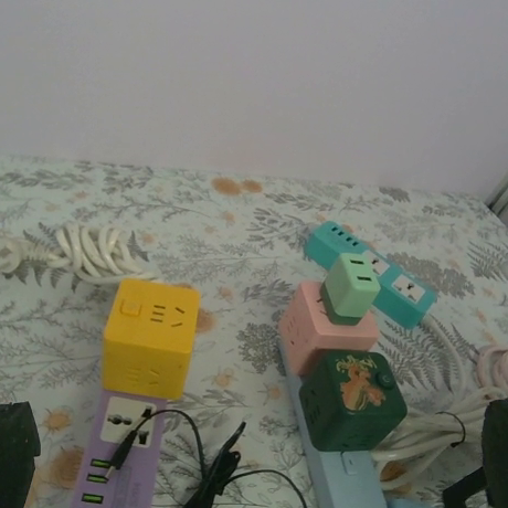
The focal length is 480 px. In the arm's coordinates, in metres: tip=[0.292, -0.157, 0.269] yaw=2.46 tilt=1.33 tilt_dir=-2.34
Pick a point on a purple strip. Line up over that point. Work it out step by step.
Purple strip: at (119, 444)
Going straight down, the gripper lands: below the image
Error right in the image ≈ -0.020 m
Error up in the image ≈ 0.113 m
Image right, in the arm's axes = (cos(yaw), sin(yaw)) = (cos(2.46), sin(2.46)) = (-0.777, 0.630)
Image up, in the arm's axes = (-sin(yaw), cos(yaw)) = (-0.630, -0.777)
Move = error right × image right + error up × image up = -0.020 × (-0.777, 0.630) + 0.113 × (-0.630, -0.777) = (-0.056, -0.100) m
Goal = tip + move = (0.292, -0.157) + (-0.056, -0.100) = (0.236, -0.257) m
Length of the move = √((-0.056)² + (-0.100)²) = 0.115 m
Lined up to begin with (within 0.02 m)? 0.115 ≥ 0.02, so no
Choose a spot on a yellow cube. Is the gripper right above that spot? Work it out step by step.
Yellow cube: at (150, 334)
Going straight down, the gripper lands: below the image
Error right in the image ≈ -0.017 m
Error up in the image ≈ 0.160 m
Image right, in the arm's axes = (cos(yaw), sin(yaw)) = (cos(2.46), sin(2.46)) = (-0.777, 0.630)
Image up, in the arm's axes = (-sin(yaw), cos(yaw)) = (-0.630, -0.777)
Move = error right × image right + error up × image up = -0.017 × (-0.777, 0.630) + 0.160 × (-0.630, -0.777) = (-0.088, -0.135) m
Goal = tip + move = (0.292, -0.157) + (-0.088, -0.135) = (0.204, -0.292) m
Length of the move = √((-0.088)² + (-0.135)²) = 0.161 m
Lined up (within 0.02 m)? 0.161 ≥ 0.02, so no
